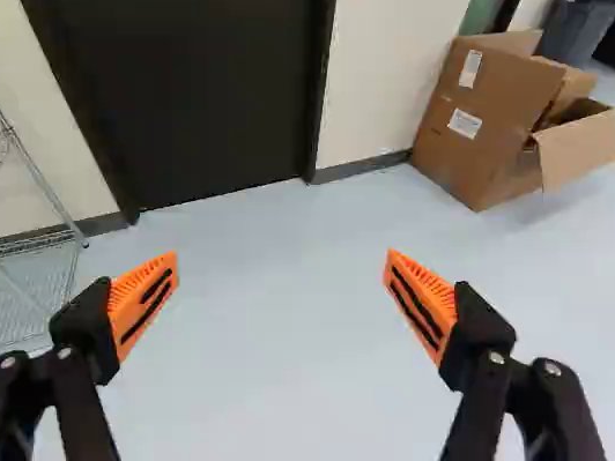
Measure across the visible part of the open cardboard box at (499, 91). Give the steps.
Physical size ≈ 80.8 cm
Edges: (483, 36), (529, 192)
Apparent size = √((529 - 483)² + (192 - 36)²) = 163 px
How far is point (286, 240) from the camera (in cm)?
120.7
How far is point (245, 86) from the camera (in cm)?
117.5
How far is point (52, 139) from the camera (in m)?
1.03
